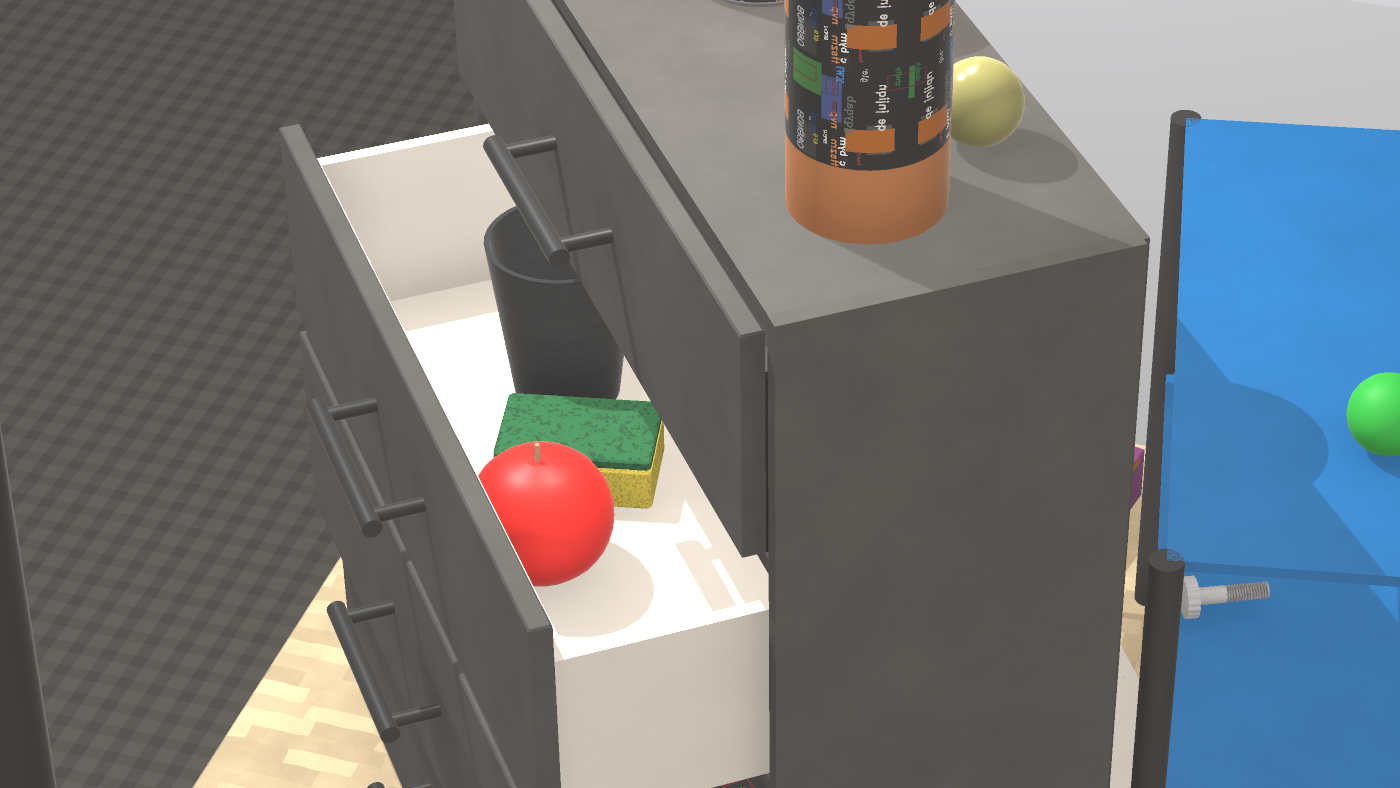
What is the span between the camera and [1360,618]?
2.00 meters

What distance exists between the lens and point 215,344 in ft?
11.84

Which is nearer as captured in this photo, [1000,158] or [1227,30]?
[1000,158]

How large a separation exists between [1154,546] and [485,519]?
684mm

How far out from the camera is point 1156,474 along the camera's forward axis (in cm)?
222.9

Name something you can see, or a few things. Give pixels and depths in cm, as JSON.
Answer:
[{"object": "bolt", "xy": [1217, 595], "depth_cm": 199.0}, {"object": "sponge", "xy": [596, 435], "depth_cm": 191.0}]

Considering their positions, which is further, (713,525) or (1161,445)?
(1161,445)

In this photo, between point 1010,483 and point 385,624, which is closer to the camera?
point 1010,483

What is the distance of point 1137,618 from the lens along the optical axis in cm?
228.4

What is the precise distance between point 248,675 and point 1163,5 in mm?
1200

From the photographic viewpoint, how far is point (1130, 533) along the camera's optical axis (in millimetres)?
2353

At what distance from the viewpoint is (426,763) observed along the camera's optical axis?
204.9cm

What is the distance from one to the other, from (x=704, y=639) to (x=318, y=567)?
1.68 meters

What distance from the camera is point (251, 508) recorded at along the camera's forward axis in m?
3.39

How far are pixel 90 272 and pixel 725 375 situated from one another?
2197 mm

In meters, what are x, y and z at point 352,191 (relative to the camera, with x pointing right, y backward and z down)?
(-0.197, -2.016, -0.115)

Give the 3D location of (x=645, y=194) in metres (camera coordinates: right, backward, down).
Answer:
(-0.026, -1.681, -0.094)

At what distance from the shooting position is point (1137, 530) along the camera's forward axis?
235.6cm
